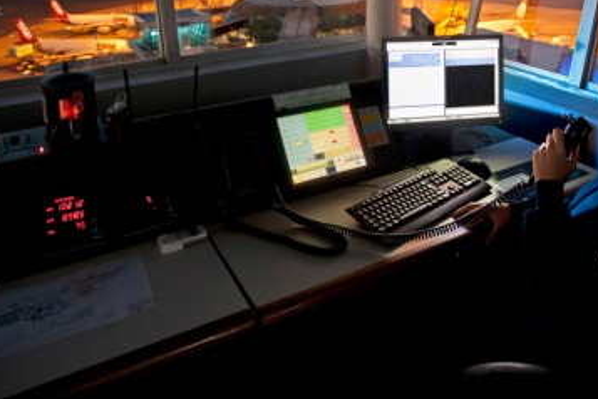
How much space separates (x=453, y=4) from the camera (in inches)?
133

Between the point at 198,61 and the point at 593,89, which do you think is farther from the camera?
the point at 198,61

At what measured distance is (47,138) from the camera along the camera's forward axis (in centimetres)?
151

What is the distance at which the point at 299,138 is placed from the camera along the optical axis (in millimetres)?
1759

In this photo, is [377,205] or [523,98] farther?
[523,98]

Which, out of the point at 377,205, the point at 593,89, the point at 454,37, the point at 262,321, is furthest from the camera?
the point at 593,89

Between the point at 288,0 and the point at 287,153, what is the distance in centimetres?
218

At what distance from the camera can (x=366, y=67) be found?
3.12 metres

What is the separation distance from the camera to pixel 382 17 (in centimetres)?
304

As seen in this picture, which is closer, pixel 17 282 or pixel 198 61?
pixel 17 282

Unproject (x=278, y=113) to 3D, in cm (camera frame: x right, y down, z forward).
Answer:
(-7, -31, 173)

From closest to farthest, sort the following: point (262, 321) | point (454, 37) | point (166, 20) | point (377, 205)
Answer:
1. point (262, 321)
2. point (377, 205)
3. point (454, 37)
4. point (166, 20)

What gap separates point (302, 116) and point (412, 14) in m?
1.00

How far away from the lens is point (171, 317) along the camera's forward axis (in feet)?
4.14

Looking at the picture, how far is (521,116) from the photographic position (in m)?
2.22

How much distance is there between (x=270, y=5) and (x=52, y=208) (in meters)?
2.44

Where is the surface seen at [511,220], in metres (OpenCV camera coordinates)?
(0.73, 0.07, 1.60)

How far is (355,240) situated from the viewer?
5.02ft

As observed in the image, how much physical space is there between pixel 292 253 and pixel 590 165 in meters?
1.50

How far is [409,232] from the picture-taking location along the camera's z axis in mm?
1521

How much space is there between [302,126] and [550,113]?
1.20 m

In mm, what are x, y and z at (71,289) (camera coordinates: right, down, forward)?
(-589, 229, 1388)

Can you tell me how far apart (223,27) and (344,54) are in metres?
0.76
